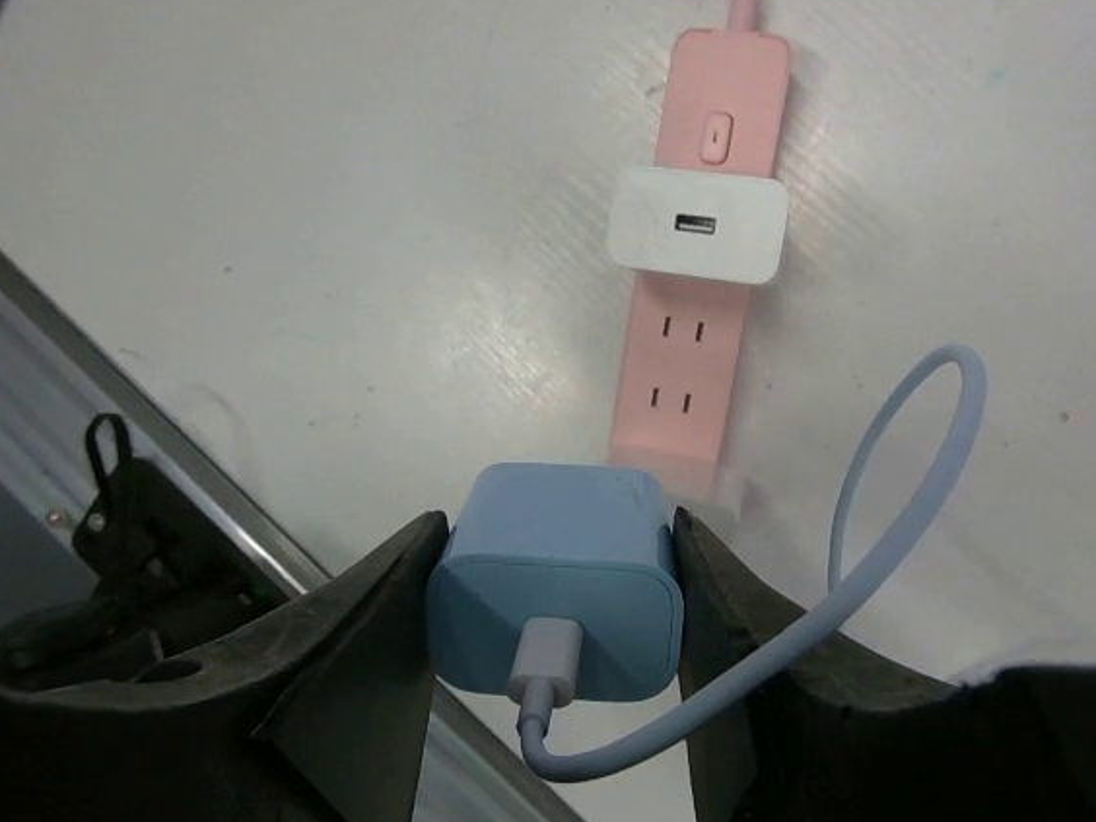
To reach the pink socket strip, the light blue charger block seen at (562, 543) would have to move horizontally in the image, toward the right.
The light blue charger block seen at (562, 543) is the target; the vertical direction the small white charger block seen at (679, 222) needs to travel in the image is down.
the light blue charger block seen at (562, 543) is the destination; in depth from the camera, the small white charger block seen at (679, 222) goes closer
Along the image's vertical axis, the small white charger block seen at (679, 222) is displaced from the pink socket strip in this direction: down.
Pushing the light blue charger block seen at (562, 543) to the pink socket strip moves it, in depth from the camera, farther
